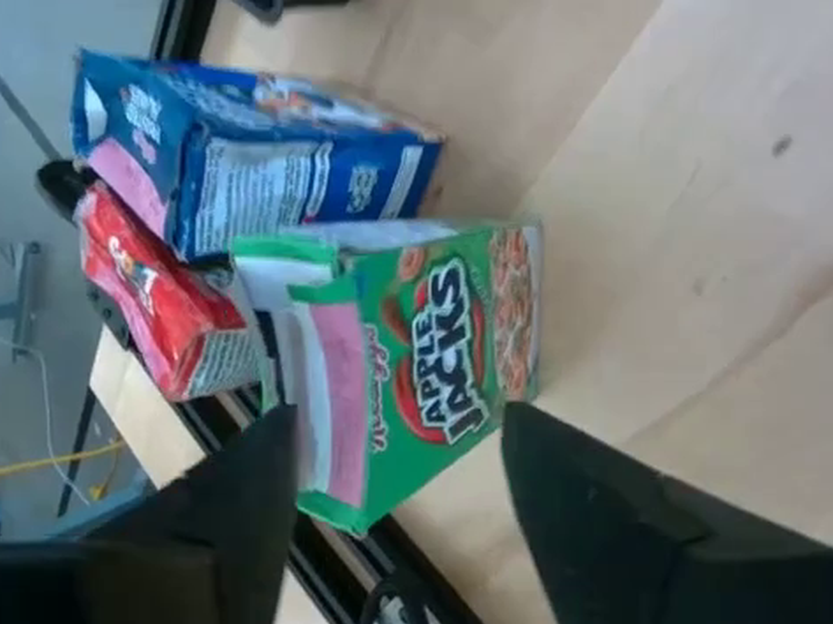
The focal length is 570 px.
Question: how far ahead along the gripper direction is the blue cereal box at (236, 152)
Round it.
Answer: 3 inches

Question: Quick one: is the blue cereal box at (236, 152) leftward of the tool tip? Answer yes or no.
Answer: Yes

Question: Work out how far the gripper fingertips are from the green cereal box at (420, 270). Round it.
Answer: 2 inches

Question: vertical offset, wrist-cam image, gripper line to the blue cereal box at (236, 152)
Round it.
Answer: Up by 2 inches

